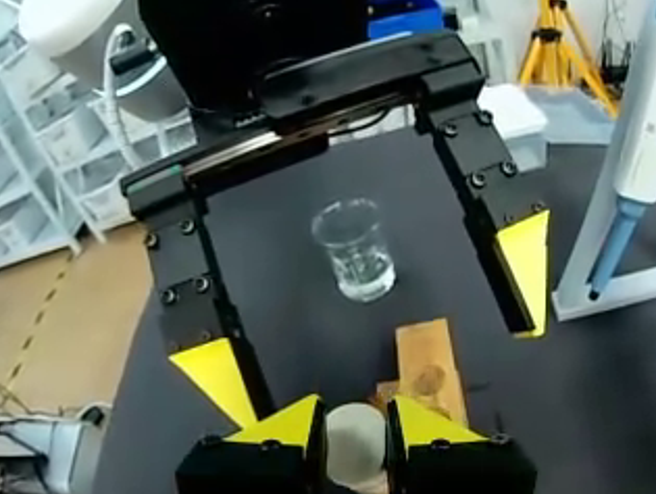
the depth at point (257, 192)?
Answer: 26.1 in
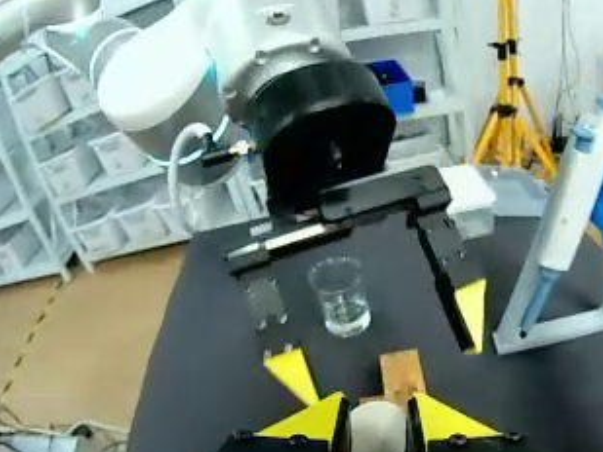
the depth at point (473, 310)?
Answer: 7.9 in
